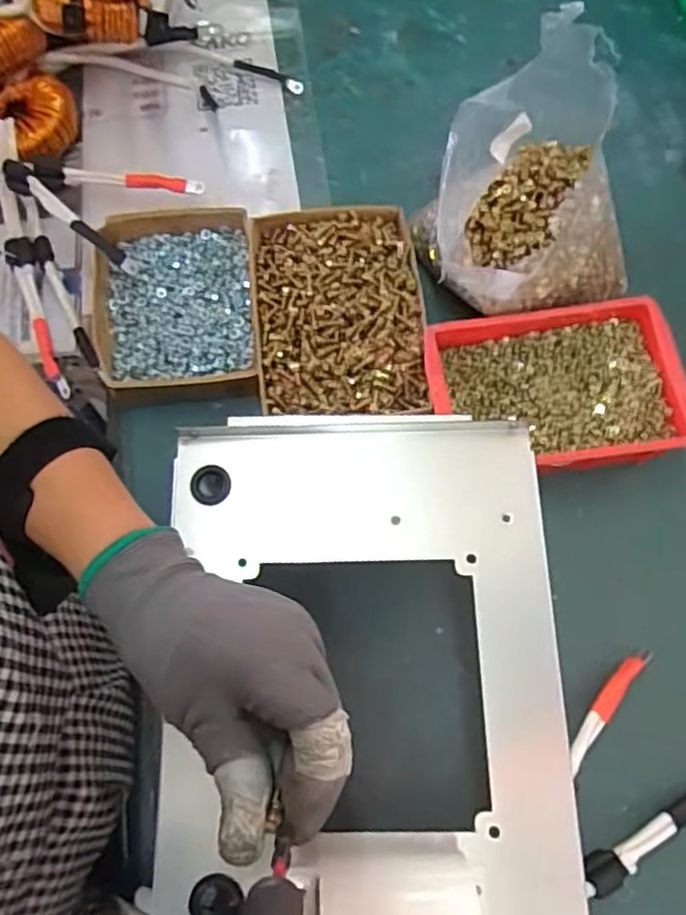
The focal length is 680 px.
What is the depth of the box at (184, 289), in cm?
62.6
